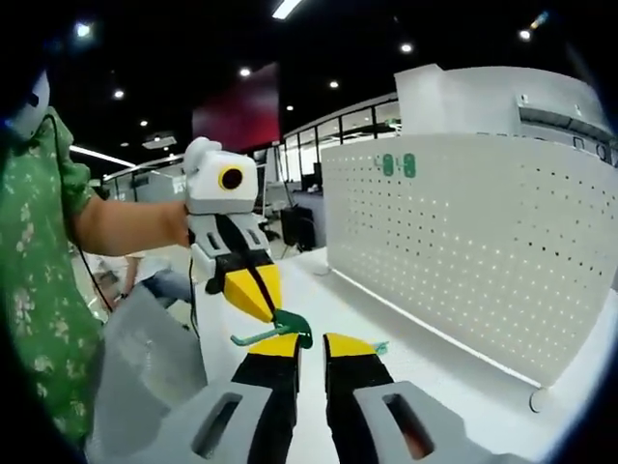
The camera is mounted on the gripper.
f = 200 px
Looking at this photo, is the surface at (170,194) or the surface at (248,69) farther from where the picture was taken? Tell me briefly.
I'd go with the surface at (170,194).
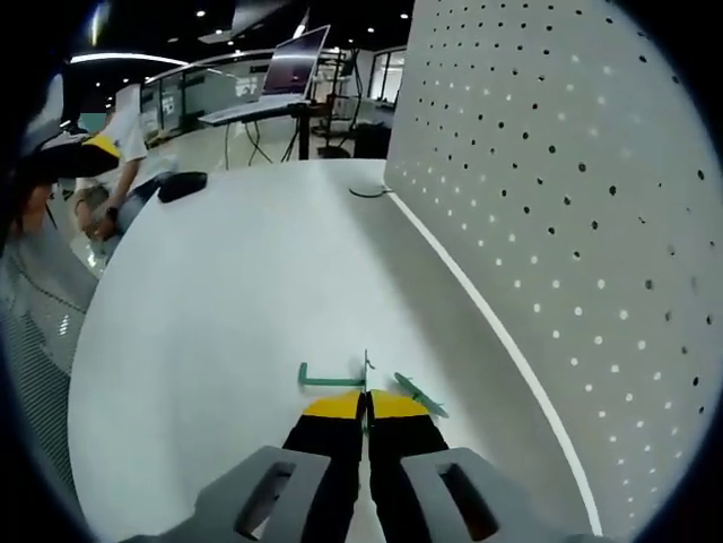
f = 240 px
Looking at this photo, is the surface at (241,253) or the surface at (212,205) farther from where the picture was taken? Tell me briefly.
I'd go with the surface at (212,205).
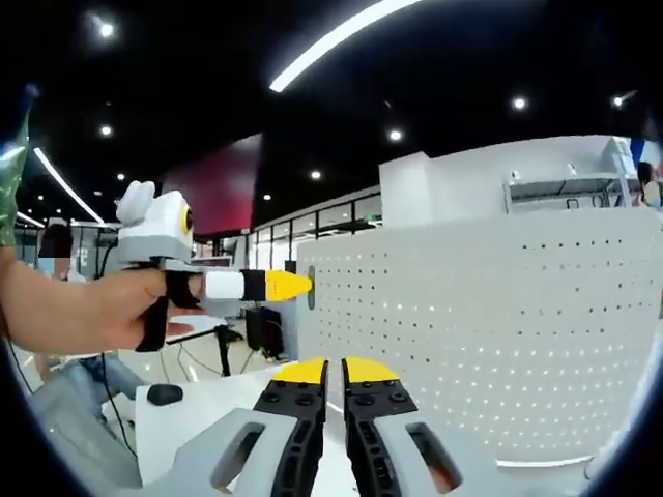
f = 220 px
Looking at this photo, is the surface at (306,290) or the surface at (468,323) farther from where the picture was taken? Tell me briefly.
I'd go with the surface at (468,323).
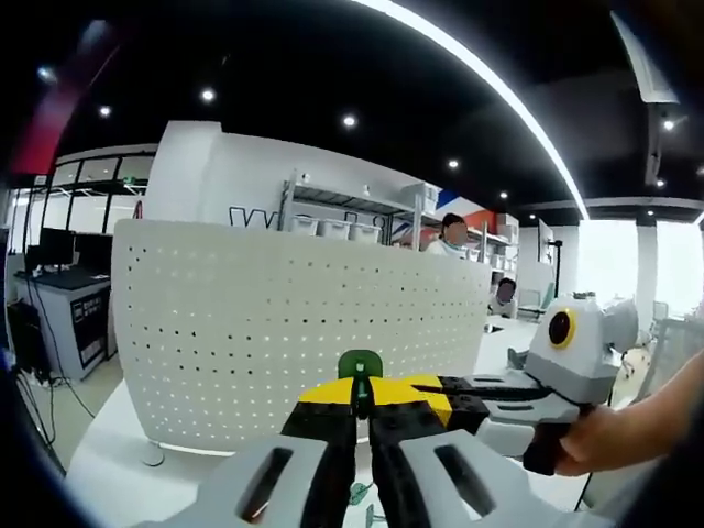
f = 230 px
Looking at this photo, is the surface at (371,180) or the surface at (311,231) farther from where the picture was taken? Tell me briefly.
I'd go with the surface at (371,180).
